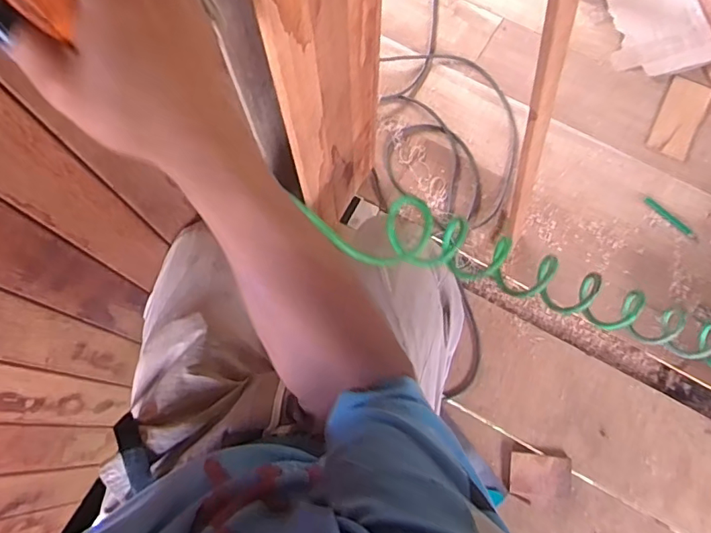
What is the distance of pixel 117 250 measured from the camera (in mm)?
599

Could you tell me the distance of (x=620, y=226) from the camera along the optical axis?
38.57 inches

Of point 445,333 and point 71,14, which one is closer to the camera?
point 71,14

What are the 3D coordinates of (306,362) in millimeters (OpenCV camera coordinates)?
(-34, 67, 370)

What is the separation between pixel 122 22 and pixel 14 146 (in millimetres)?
240

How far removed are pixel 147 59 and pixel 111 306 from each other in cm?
46.8

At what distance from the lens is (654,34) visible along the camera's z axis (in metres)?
1.084

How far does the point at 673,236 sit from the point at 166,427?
89.8 centimetres

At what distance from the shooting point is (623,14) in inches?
43.63

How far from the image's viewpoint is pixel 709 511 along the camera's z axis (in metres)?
0.784

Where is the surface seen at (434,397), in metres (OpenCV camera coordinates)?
(0.098, 0.162, 0.653)

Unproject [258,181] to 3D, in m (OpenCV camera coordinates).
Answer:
(-0.056, -0.049, 0.305)

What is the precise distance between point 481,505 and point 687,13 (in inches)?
47.04

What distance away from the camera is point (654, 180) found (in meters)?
1.011

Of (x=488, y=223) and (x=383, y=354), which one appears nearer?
(x=383, y=354)

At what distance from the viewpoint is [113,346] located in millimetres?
692

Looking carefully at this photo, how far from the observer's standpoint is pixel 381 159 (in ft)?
3.435

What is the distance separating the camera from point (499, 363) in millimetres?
901

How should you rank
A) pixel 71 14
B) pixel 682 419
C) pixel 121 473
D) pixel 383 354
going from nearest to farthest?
1. pixel 71 14
2. pixel 383 354
3. pixel 121 473
4. pixel 682 419

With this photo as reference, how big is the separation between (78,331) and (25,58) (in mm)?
438

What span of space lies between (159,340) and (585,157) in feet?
2.783

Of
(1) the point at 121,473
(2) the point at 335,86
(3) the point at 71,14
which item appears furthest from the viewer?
(2) the point at 335,86

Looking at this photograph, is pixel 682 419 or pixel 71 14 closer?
pixel 71 14
